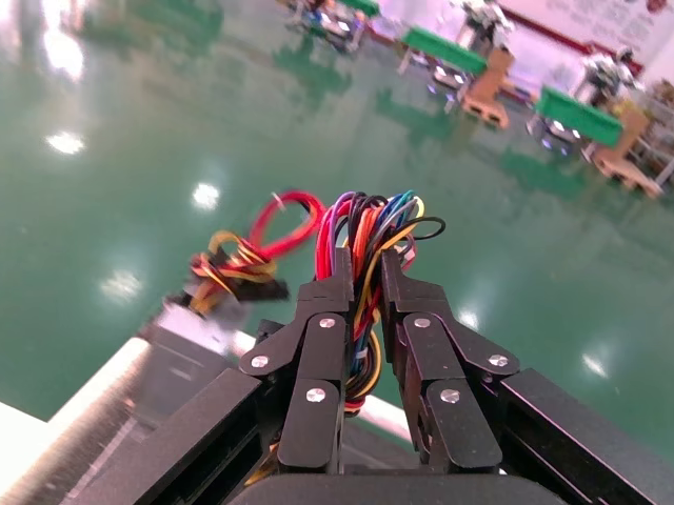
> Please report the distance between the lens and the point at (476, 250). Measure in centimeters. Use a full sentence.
The point at (476, 250) sits 289.4 cm from the camera.
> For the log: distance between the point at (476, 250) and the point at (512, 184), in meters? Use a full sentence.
As the crow flies, the point at (476, 250) to the point at (512, 184) is 1.452 m.
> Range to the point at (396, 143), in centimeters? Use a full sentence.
The z-distance from the camera to the point at (396, 143) is 384.5 cm.
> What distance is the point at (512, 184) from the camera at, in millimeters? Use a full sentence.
From where the picture was taken, the point at (512, 184) is about 4044 mm away.
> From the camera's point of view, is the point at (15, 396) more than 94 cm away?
yes
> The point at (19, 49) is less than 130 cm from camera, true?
no
